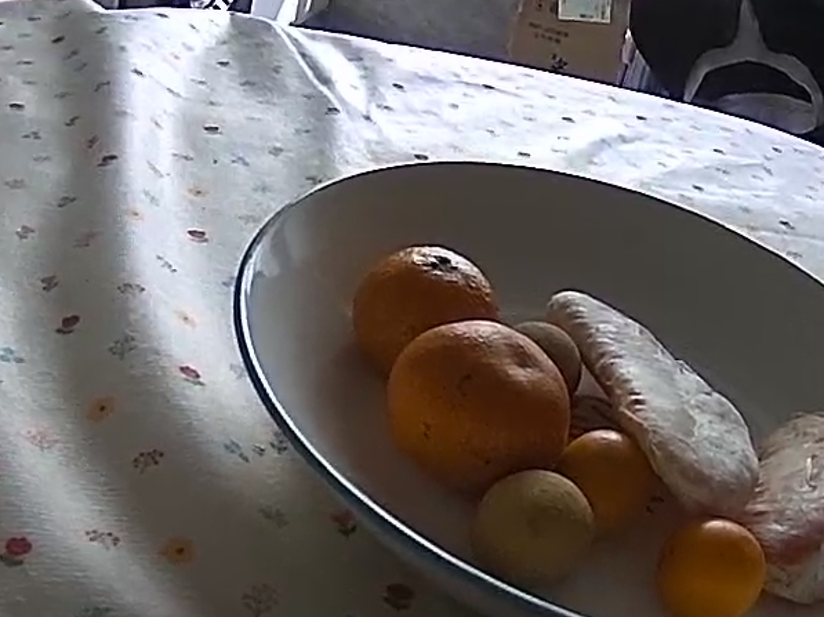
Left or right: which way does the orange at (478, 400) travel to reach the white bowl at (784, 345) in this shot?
Right.
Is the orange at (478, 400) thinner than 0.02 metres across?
No.
